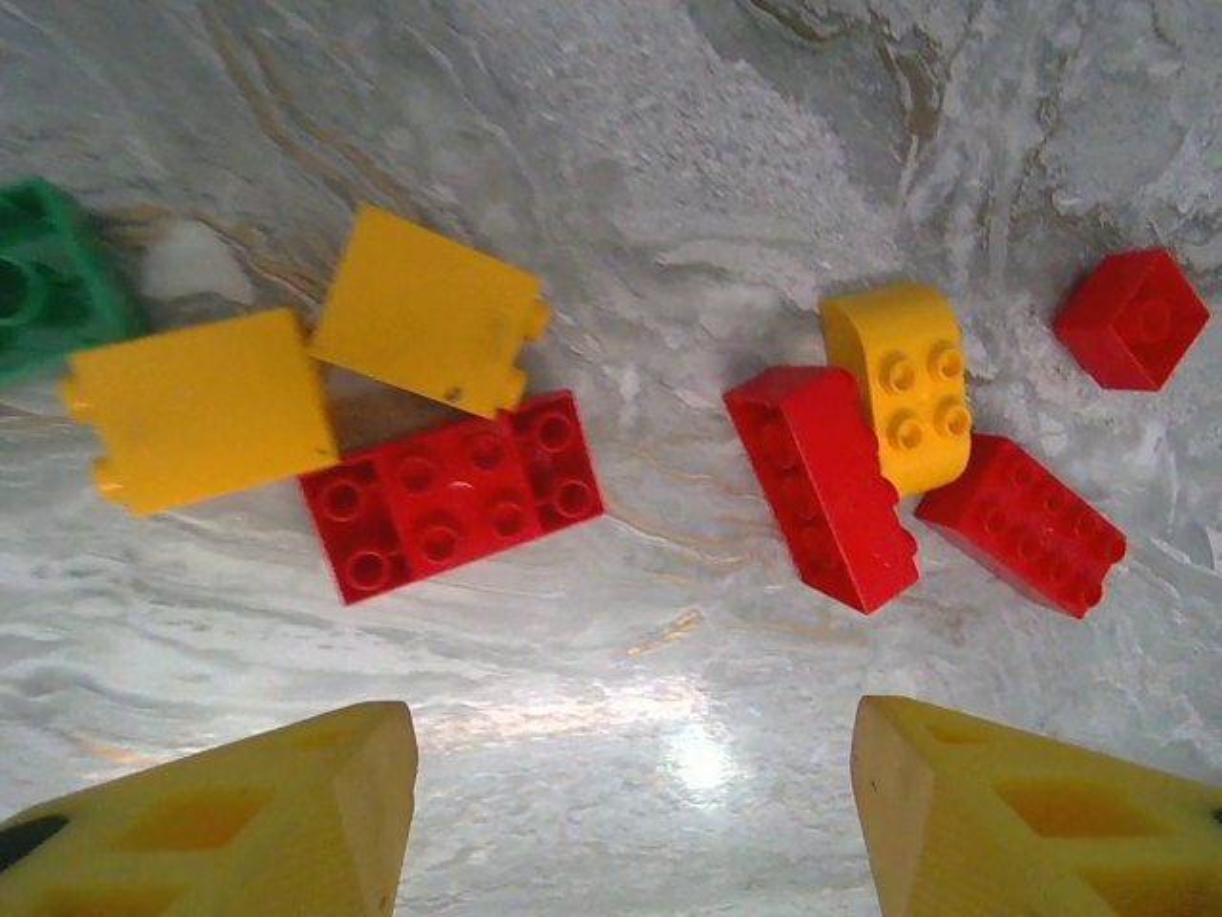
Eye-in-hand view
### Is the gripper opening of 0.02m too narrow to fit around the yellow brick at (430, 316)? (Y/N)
Y

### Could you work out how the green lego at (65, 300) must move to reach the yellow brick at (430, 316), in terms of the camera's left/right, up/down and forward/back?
right: 0.069m, down: 0.002m and forward: 0.008m

